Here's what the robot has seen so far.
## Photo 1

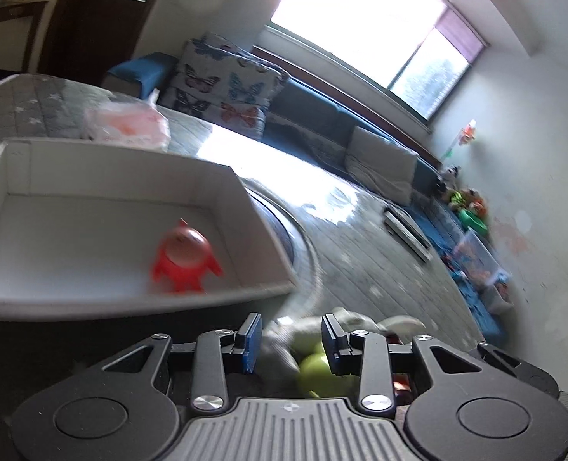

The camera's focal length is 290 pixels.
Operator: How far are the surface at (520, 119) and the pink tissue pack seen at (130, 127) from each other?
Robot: 279.7 cm.
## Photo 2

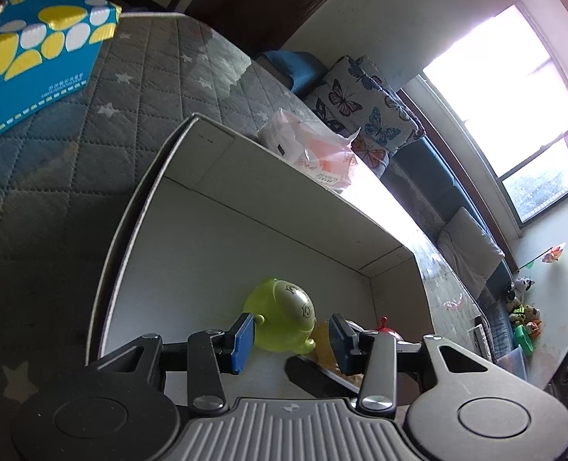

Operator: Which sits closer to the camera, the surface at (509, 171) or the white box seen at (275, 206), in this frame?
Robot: The white box seen at (275, 206).
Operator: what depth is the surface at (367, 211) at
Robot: 47.9 cm.
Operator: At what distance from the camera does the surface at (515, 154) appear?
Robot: 211.2 cm.
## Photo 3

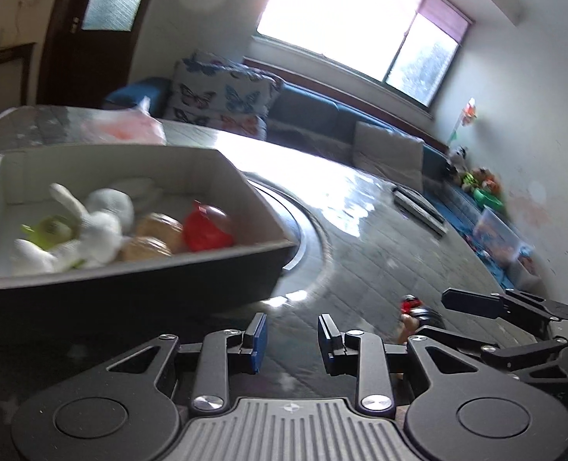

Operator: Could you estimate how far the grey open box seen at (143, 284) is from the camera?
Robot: 17.2 cm.
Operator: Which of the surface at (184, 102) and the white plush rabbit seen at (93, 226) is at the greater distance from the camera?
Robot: The surface at (184, 102).
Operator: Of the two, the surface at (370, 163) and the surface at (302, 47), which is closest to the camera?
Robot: The surface at (370, 163).
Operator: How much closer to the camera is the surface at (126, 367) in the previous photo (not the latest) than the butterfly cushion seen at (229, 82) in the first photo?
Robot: 140.0 cm.
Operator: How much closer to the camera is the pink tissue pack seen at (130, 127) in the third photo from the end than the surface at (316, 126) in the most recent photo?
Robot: 161.1 cm.
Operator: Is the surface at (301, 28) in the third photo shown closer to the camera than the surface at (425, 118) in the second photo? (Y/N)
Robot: N.
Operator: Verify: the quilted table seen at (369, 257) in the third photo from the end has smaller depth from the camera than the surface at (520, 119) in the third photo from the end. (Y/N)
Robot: Y.
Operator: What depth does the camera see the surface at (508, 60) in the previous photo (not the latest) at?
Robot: 166.6 cm.
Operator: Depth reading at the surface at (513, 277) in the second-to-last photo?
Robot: 212.8 cm.
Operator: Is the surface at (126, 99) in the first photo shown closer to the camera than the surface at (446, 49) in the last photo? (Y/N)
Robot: Y.
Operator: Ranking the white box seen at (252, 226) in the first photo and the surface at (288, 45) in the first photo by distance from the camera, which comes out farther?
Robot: The surface at (288, 45) in the first photo.
